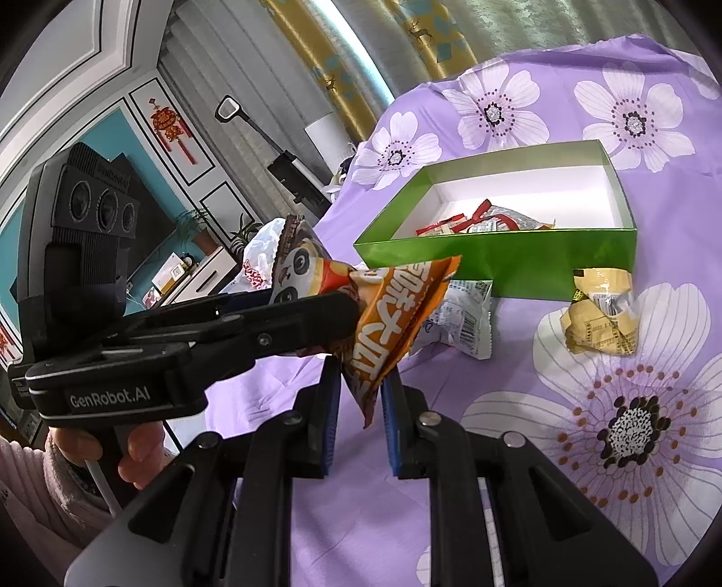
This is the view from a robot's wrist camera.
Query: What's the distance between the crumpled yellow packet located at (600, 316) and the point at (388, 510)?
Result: 7.2 in
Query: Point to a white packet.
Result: (465, 311)
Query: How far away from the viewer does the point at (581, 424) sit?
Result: 4.6 in
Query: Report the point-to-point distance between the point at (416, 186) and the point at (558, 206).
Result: 8.0 in
